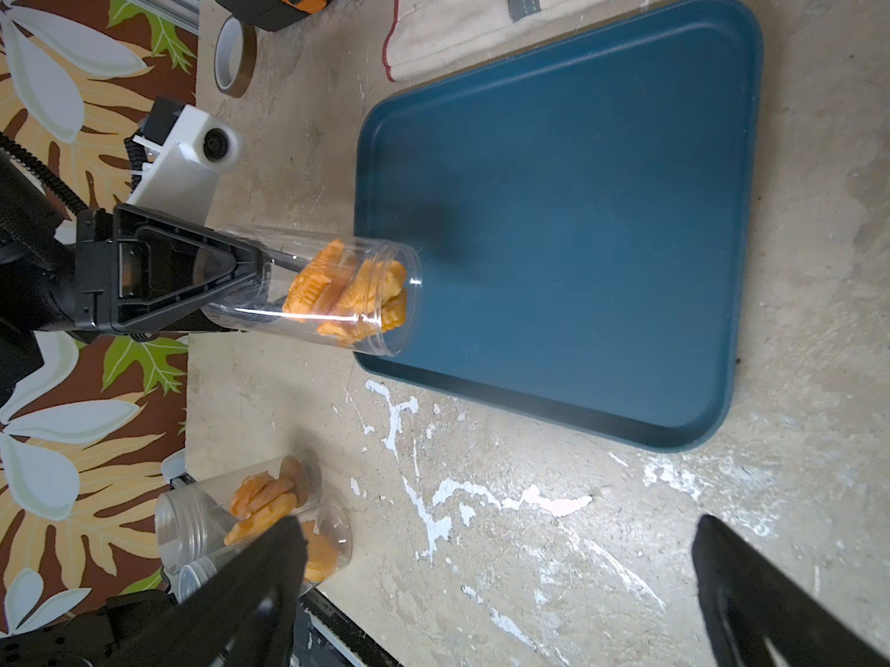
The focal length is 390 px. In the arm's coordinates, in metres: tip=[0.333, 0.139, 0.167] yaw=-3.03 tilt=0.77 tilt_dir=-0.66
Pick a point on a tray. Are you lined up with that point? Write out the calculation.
Tray: pixel (558, 170)
Spot straight below the gripper: (654, 425)
Offset right in the picture ~ -0.056 m
Offset up in the picture ~ 0.145 m
Picture right, in the arm's axes = (cos(yaw), sin(yaw)) = (cos(-3.03), sin(-3.03)) = (-0.994, -0.111)
Picture up, in the arm's axes = (-sin(yaw), cos(yaw)) = (0.111, -0.994)
Move = offset right * picture right + offset up * picture up = -0.056 * (-0.994, -0.111) + 0.145 * (0.111, -0.994) = (0.072, -0.138) m
Target = tip + move = (0.333, 0.139) + (0.072, -0.138) = (0.405, 0.001) m
Distance to move = sqrt(0.072**2 + (-0.138)**2) = 0.156 m
Lined up (within 0.02 m)? 0.156 >= 0.02, so no
